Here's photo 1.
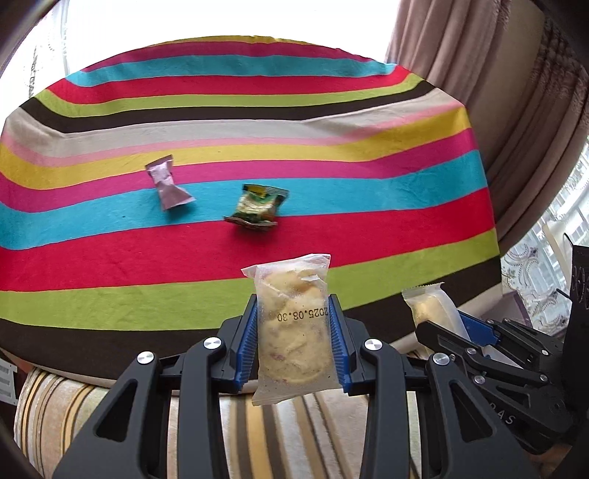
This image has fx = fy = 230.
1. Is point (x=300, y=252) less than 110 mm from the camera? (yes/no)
No
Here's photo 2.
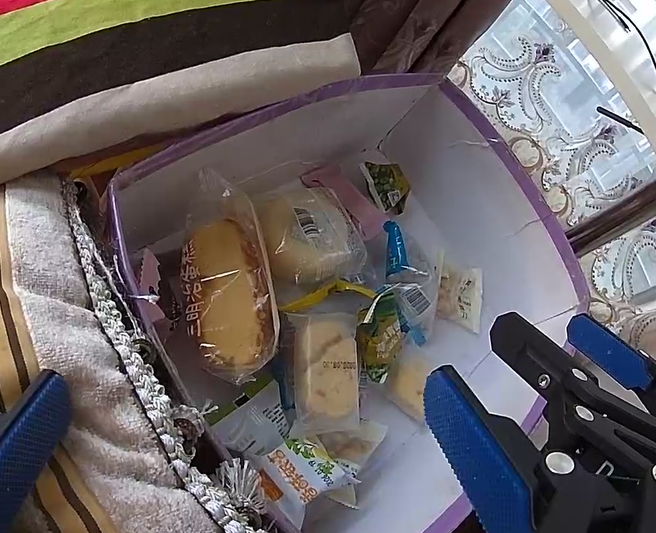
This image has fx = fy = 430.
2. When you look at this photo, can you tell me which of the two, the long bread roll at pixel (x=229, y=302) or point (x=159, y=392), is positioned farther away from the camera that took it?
long bread roll at pixel (x=229, y=302)
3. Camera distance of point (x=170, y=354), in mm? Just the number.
228
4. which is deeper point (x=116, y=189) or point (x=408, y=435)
point (x=408, y=435)
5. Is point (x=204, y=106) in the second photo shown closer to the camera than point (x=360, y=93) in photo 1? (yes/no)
Yes
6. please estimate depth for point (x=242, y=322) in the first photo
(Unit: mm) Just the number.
91
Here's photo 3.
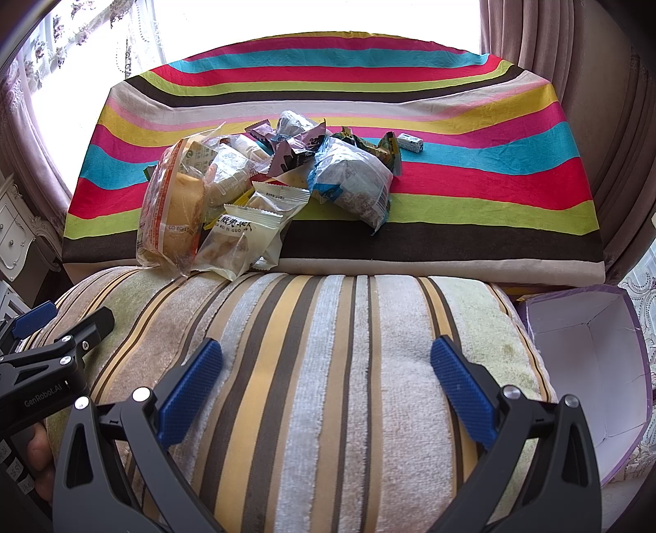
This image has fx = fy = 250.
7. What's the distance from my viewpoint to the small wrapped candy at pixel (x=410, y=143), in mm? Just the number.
293
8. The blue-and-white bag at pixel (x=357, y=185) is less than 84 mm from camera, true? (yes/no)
No
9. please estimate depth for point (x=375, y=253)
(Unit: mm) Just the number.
201
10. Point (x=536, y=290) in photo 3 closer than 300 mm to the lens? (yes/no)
Yes
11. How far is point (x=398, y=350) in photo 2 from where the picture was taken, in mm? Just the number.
309
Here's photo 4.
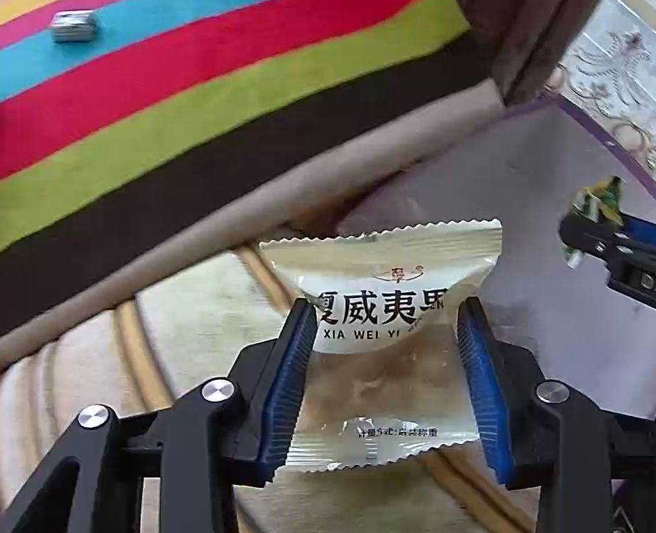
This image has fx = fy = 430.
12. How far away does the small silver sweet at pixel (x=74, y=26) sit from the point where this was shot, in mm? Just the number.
230
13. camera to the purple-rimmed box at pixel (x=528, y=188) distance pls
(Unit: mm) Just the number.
446
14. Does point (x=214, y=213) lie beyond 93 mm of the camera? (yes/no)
Yes
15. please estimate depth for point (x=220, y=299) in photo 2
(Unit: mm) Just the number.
238
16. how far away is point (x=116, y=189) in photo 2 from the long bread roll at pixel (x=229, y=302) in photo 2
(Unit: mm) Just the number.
93
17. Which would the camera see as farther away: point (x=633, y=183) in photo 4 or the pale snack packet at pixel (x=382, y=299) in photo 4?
point (x=633, y=183) in photo 4
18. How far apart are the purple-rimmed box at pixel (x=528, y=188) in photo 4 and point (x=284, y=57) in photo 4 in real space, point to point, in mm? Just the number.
321
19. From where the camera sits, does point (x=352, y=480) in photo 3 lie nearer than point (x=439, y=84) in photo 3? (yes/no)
Yes
